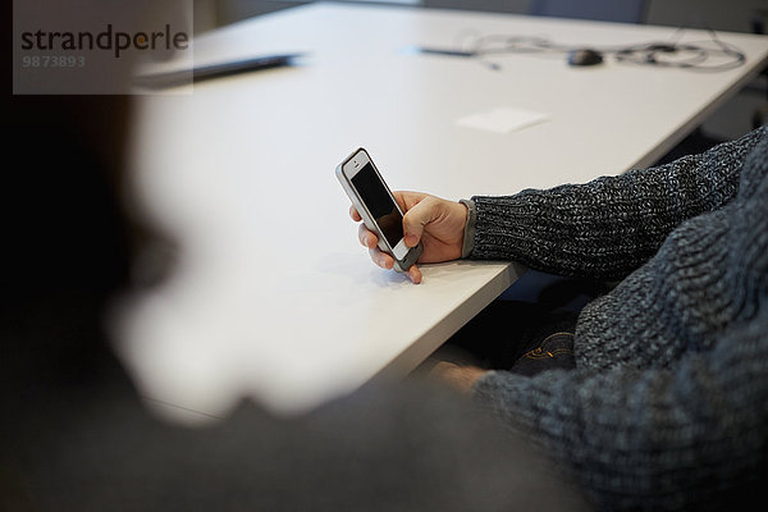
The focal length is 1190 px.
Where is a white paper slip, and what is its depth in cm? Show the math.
Pixel: (503, 119)
Edges: (456, 122), (551, 117)
Size in pixels = √((551 − 456)² + (122 − 117)²) = 95 px
Real size ≈ 12.5 cm
Depth = focal length × real size / size in pixels = 1190 × 12.5 / 95 = 156.6 cm
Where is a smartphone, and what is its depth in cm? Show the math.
Pixel: (376, 208)
Edges: (348, 156), (410, 266)
Size in pixels = √((410 − 348)² + (266 − 156)²) = 126 px
Real size ≈ 12.3 cm
Depth = focal length × real size / size in pixels = 1190 × 12.3 / 126 = 116.2 cm
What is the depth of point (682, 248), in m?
1.067
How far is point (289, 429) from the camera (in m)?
0.850
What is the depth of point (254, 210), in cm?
126.5
